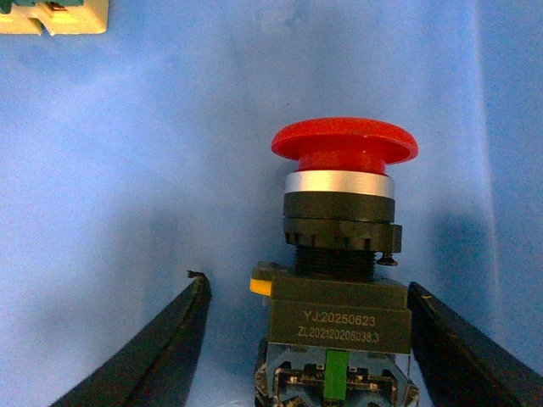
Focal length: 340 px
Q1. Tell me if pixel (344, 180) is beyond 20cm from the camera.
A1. no

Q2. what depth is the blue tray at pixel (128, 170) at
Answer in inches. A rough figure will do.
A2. roughly 5in

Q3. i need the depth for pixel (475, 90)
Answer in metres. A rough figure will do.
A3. roughly 0.11m

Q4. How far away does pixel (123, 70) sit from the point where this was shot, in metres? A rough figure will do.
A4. roughly 0.12m

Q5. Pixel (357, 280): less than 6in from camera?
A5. yes

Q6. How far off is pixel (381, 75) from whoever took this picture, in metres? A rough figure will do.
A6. roughly 0.12m

